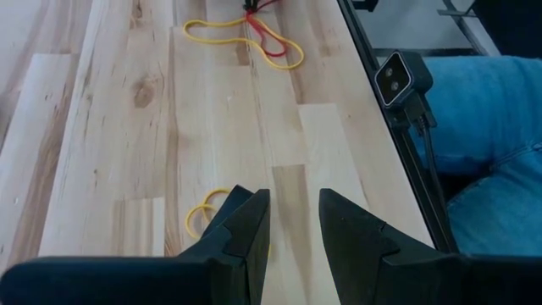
Q: Distance of the point at 207,71 relative to the point at 450,112?
A) 25.9 in
B) 41.4 in
C) 16.2 in
A: C)
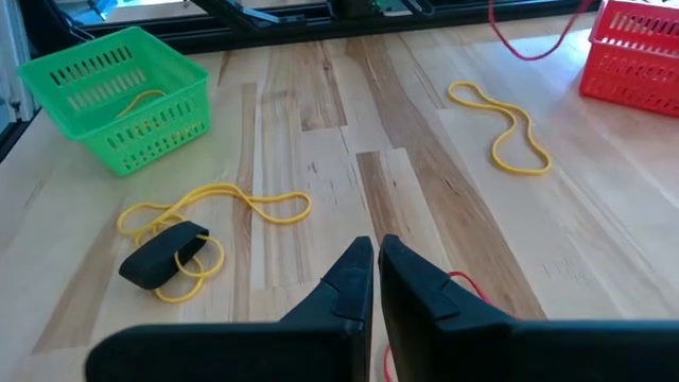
Q: Distance of the point at 149,99 relative to the point at 258,98?
A) 2.2 in
B) 4.7 in
A: B)
